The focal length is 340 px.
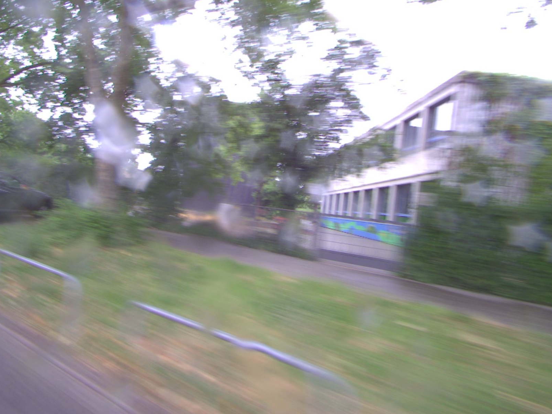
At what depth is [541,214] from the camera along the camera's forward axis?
6.97 meters

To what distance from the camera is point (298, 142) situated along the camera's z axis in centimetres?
1172

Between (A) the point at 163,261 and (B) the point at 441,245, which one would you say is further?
(B) the point at 441,245

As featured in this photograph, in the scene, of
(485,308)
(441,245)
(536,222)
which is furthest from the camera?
(441,245)

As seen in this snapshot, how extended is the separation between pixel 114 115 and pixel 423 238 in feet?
26.1

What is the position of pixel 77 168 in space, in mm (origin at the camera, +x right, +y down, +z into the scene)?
(-9048, -1668, 15444)

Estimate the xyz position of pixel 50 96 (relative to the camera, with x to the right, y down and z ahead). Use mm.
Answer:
(-8999, -4254, 13569)

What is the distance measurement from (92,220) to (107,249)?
0.85 meters

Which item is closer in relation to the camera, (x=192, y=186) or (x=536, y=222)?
(x=536, y=222)

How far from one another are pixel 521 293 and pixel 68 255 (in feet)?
30.6

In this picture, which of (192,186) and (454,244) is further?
(192,186)

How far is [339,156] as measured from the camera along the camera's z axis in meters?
11.3

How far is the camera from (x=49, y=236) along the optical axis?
8175mm

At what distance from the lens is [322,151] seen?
989 centimetres

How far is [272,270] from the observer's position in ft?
23.4

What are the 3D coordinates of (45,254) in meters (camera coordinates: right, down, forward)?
(-4.36, 0.87, 6.35)

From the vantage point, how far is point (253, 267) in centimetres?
712

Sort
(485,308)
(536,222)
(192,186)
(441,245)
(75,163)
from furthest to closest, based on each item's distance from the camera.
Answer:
1. (75,163)
2. (192,186)
3. (441,245)
4. (536,222)
5. (485,308)

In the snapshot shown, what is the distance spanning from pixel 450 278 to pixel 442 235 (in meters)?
0.95

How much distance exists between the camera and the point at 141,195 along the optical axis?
13094 millimetres

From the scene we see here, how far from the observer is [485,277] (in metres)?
7.39

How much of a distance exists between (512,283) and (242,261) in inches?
229

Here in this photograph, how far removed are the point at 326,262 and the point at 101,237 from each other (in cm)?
582
